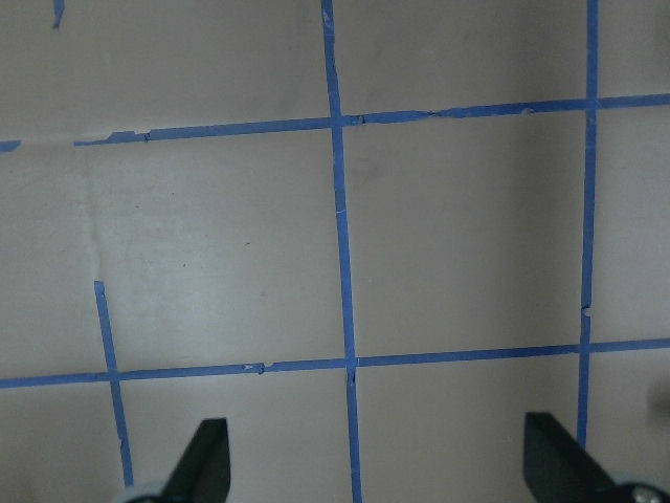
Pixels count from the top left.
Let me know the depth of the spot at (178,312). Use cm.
approx. 48.9 centimeters

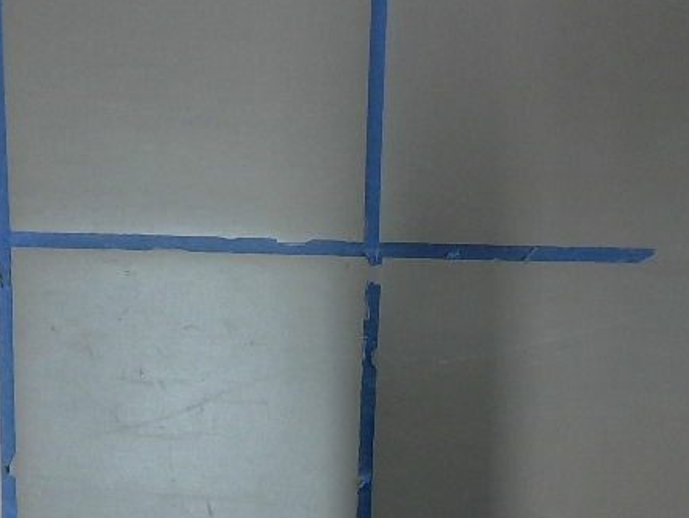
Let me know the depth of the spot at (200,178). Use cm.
approx. 47.3 centimeters

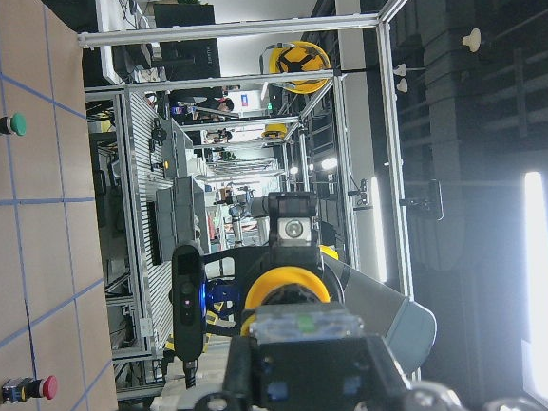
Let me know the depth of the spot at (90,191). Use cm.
approx. 127.5 centimeters

